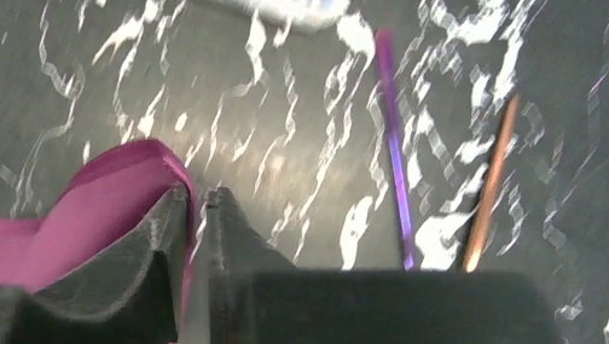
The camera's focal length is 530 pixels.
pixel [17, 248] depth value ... 284 millimetres
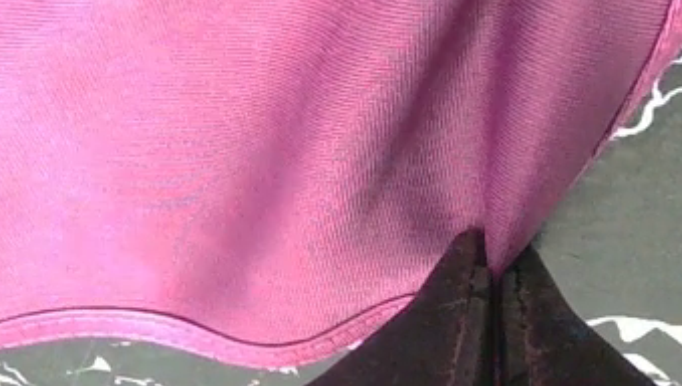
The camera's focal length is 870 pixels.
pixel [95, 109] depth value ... 139 millimetres
